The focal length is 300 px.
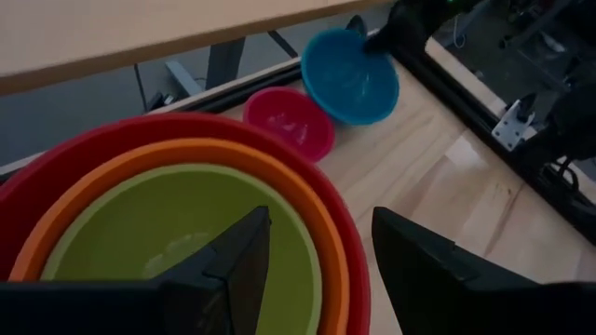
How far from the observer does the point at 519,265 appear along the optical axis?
1.543 ft

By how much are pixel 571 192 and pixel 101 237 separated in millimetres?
774

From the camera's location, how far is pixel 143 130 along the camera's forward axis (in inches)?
9.67

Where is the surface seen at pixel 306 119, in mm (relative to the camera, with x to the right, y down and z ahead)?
(9, -70, 418)

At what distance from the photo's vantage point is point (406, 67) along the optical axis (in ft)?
2.17

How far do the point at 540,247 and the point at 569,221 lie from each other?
13.2 cm

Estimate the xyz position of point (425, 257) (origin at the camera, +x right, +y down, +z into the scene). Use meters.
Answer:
(0.030, 0.021, 0.071)

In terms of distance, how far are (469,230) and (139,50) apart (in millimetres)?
544

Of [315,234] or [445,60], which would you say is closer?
[315,234]

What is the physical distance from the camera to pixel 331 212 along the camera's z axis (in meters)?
0.27

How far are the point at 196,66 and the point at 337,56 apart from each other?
1.29m

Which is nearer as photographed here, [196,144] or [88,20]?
[196,144]

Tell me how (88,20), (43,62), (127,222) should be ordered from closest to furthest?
1. (127,222)
2. (43,62)
3. (88,20)

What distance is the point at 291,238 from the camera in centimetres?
26.9

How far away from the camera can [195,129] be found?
0.27m

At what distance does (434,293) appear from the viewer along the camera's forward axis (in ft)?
0.22

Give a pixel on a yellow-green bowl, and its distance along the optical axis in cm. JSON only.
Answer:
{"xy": [168, 223], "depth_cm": 26.9}

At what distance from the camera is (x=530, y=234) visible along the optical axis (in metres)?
0.52

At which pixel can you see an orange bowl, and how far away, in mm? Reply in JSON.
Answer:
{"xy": [93, 177], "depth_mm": 220}
